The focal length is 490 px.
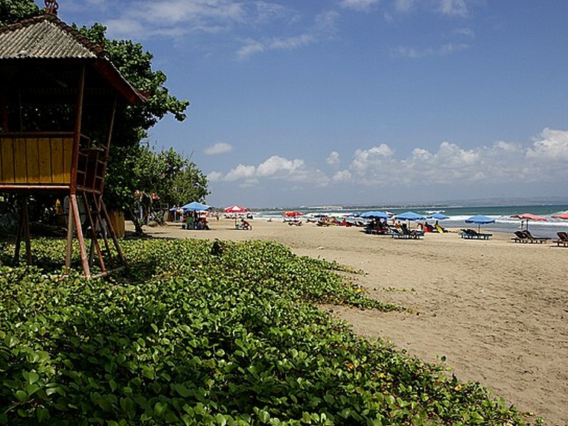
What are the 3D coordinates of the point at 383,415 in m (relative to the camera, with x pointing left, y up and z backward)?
(-0.88, -1.80, -4.34)

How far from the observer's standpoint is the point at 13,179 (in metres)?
9.21

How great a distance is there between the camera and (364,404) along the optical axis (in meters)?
4.16

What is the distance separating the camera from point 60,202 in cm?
3135

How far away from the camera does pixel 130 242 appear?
19.6 m

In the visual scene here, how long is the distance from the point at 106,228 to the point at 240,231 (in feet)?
94.8

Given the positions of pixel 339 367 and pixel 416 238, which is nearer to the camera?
pixel 339 367

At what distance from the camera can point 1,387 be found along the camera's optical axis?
10.00ft

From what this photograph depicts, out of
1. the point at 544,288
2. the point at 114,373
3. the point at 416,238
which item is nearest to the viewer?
the point at 114,373

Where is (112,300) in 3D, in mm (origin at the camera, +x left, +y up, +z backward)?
(2227, -1139, -6237)

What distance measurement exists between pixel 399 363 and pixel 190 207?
37.4 meters

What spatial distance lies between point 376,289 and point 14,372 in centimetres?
972

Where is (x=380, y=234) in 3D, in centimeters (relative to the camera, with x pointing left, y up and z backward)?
(-754, -174, -3861)

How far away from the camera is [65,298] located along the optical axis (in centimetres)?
631

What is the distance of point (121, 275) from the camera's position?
10902 millimetres

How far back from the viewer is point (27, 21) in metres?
9.65

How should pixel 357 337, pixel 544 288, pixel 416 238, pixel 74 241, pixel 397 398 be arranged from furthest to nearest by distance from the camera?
pixel 416 238 > pixel 74 241 > pixel 544 288 > pixel 357 337 > pixel 397 398

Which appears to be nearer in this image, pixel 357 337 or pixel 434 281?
pixel 357 337

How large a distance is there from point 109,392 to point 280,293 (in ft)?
20.7

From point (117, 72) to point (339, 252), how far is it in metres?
15.1

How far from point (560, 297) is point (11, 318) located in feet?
39.7

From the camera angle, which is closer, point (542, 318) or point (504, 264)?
point (542, 318)

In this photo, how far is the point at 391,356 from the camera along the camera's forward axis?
20.1 ft
